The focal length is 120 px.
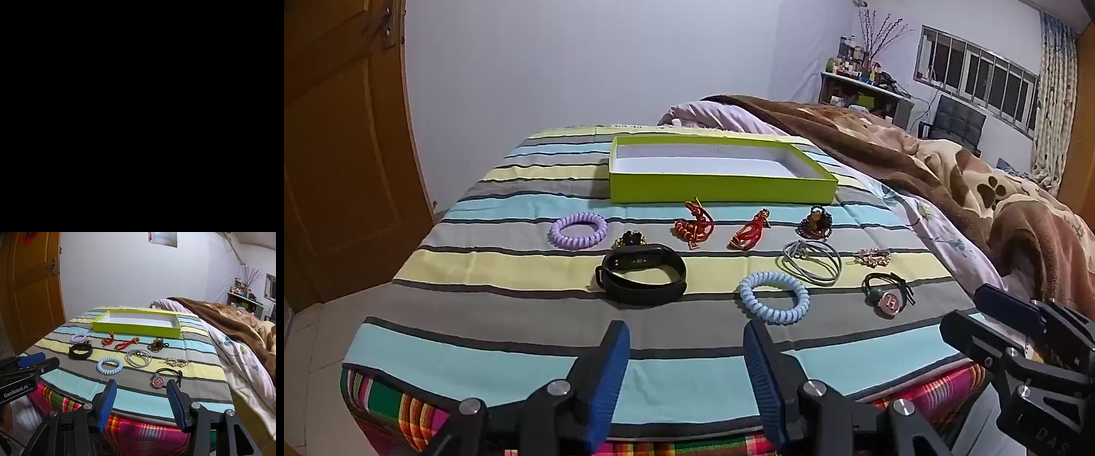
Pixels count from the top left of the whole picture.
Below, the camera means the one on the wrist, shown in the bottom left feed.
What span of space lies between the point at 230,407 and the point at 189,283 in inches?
71.46

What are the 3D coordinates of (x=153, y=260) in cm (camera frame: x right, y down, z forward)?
(19.5, -106.7, 126.8)

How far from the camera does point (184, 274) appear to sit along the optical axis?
1445mm

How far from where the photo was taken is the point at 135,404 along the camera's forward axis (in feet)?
0.548

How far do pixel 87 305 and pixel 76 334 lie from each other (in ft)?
3.885

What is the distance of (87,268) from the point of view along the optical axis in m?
1.149

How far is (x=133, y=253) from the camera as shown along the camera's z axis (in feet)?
3.849

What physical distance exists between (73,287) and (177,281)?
1351mm

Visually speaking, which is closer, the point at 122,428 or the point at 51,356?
the point at 122,428

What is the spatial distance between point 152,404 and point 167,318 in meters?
0.372

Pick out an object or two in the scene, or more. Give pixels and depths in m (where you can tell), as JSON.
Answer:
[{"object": "purple coil tie", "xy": [78, 338]}, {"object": "small pearl clip", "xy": [175, 362], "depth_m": 0.258}, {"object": "blue coil tie", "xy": [110, 366]}, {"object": "pink-buttoned hair tie", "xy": [161, 379]}]

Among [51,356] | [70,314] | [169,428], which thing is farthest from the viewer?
[70,314]

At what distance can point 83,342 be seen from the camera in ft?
1.049

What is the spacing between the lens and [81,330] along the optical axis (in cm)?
40.4

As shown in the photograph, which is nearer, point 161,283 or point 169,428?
point 169,428

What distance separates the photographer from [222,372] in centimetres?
22.4

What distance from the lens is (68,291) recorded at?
4.016ft

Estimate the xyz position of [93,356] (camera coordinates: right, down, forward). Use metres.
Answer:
(-0.105, 0.029, 0.274)
